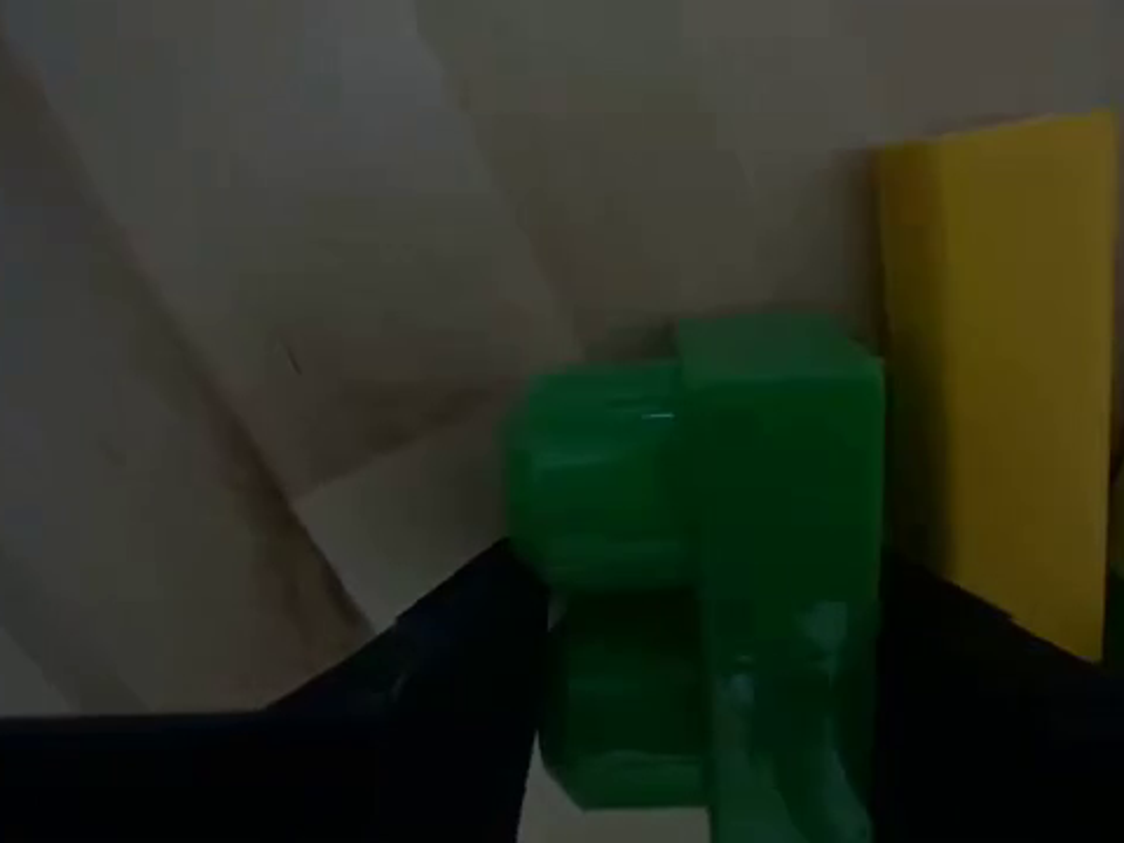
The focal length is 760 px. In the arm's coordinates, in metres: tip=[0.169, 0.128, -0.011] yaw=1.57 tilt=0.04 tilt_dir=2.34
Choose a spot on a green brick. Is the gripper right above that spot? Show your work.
Green brick: at (710, 551)
Where the gripper would land: (683, 554)
Gap right in the image ~ -0.001 m
Gap up in the image ~ 0.016 m
Image right, in the arm's axes = (cos(yaw), sin(yaw)) = (cos(1.57), sin(1.57)) = (0.001, 1.000)
Image up, in the arm's axes = (-sin(yaw), cos(yaw)) = (-1.000, 0.001)
Move = gap right * image right + gap up * image up = -0.001 * (0.001, 1.000) + 0.016 * (-1.000, 0.001) = (-0.016, -0.001) m
Target = tip + move = (0.169, 0.128) + (-0.016, -0.001) = (0.153, 0.127) m
Length of the move = sqrt((-0.016)**2 + (-0.001)**2) = 0.016 m
Lined up (within 0.02 m)? 0.016 < 0.02, so yes
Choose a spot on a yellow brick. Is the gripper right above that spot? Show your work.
Yellow brick: at (998, 373)
Where the gripper would land: (683, 554)
Gap right in the image ~ 0.033 m
Gap up in the image ~ 0.031 m
Image right, in the arm's axes = (cos(yaw), sin(yaw)) = (cos(1.57), sin(1.57)) = (0.001, 1.000)
Image up, in the arm's axes = (-sin(yaw), cos(yaw)) = (-1.000, 0.001)
Move = gap right * image right + gap up * image up = 0.033 * (0.001, 1.000) + 0.031 * (-1.000, 0.001) = (-0.031, 0.033) m
Target = tip + move = (0.169, 0.128) + (-0.031, 0.033) = (0.138, 0.161) m
Length of the move = sqrt((-0.031)**2 + 0.033**2) = 0.045 m
Lined up (within 0.02 m)? 0.045 >= 0.02, so no
